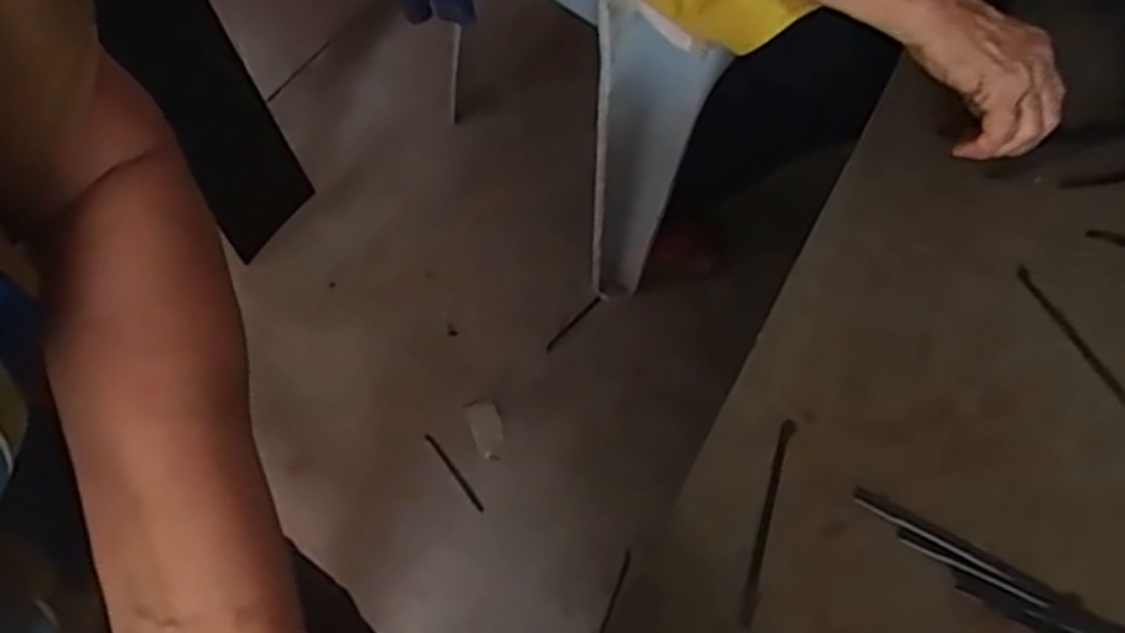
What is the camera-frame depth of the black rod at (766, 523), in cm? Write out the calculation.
Edge pixels: (788, 420), (744, 628)
Physical size across the line of sight ~ 11.3 cm
Size in pixels = sqrt((788 - 744)**2 + (628 - 420)**2) = 213 px
Focal length ~ 910 px
Depth = focal length * physical size / size in pixels = 910 * 11.3 / 213 = 48.3 cm
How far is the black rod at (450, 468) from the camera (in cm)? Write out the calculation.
Edge pixels: (427, 434), (483, 513)
Physical size across the line of sight ~ 11.0 cm
Size in pixels = sqrt((483 - 427)**2 + (513 - 434)**2) = 97 px
Depth = focal length * physical size / size in pixels = 910 * 11.0 / 97 = 103.2 cm
